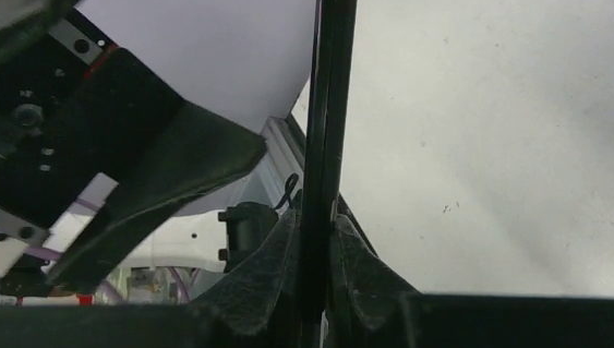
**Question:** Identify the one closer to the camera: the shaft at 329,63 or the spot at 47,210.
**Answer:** the shaft at 329,63

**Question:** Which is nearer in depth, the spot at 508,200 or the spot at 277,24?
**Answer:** the spot at 508,200

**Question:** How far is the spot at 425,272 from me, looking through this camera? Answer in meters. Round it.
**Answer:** 0.50 metres

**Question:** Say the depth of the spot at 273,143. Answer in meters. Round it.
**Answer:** 0.83 metres

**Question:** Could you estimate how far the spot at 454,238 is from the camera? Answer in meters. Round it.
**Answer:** 0.48 metres

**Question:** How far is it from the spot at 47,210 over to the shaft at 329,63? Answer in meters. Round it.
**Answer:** 0.17 metres

